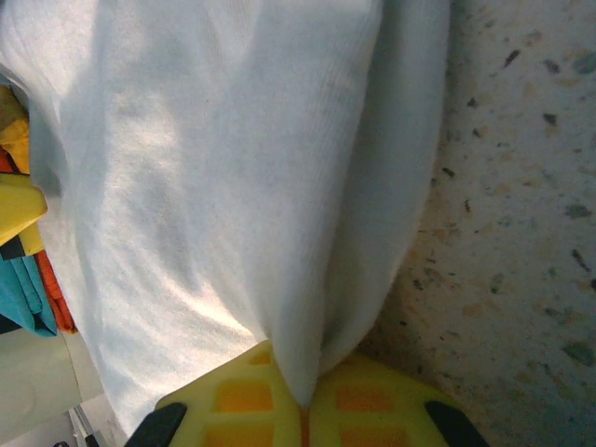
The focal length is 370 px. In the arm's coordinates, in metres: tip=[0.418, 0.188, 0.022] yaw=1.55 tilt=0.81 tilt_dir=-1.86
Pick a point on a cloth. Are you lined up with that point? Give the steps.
Cloth: at (235, 202)
Where the gripper would land if lowered vertically: (332, 345)
Offset right in the image ≈ -0.018 m
Offset up in the image ≈ 0.041 m
Image right, in the arm's axes = (cos(yaw), sin(yaw)) = (cos(1.55), sin(1.55)) = (0.021, 1.000)
Image up, in the arm's axes = (-sin(yaw), cos(yaw)) = (-1.000, 0.021)
Move = offset right × image right + offset up × image up = -0.018 × (0.021, 1.000) + 0.041 × (-1.000, 0.021) = (-0.041, -0.017) m
Goal = tip + move = (0.418, 0.188) + (-0.041, -0.017) = (0.377, 0.171) m
Length of the move = √((-0.041)² + (-0.017)²) = 0.044 m
Lined up (within 0.02 m)? 0.044 ≥ 0.02, so no
